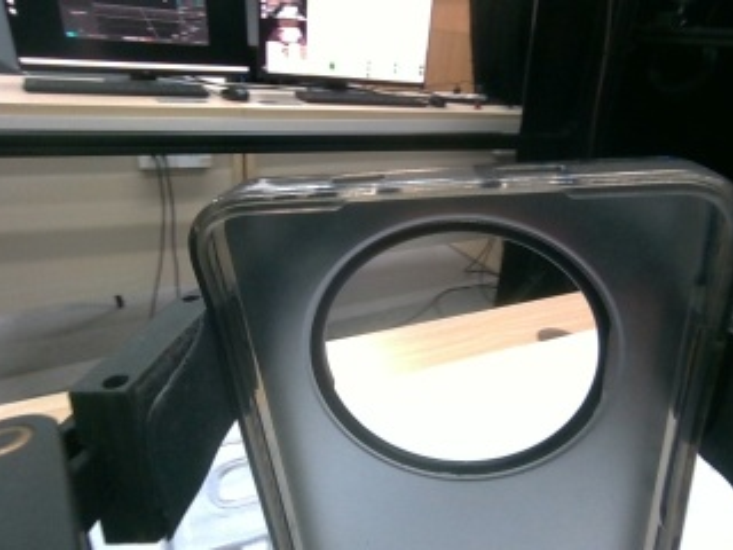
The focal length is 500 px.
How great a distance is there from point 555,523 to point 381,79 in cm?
194.0

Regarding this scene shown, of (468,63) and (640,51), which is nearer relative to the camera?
(640,51)

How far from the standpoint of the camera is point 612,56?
1.317 meters

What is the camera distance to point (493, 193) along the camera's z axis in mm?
70

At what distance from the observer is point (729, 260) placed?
67 mm

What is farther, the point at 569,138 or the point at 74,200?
the point at 569,138

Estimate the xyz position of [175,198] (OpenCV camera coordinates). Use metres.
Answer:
(-0.506, -0.205, 1.364)

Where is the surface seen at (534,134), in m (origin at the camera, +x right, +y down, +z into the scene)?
(0.486, -0.406, 1.395)

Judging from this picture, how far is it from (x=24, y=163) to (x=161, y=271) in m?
0.402

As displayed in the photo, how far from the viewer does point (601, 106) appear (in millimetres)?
1369

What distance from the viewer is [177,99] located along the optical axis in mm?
1396

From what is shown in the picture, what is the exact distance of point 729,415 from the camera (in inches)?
2.89

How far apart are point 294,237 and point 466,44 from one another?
240.9cm

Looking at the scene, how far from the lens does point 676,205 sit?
0.067 m

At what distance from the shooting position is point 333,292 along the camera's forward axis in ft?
0.256

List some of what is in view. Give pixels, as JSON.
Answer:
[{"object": "clear phone case", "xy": [468, 344]}]
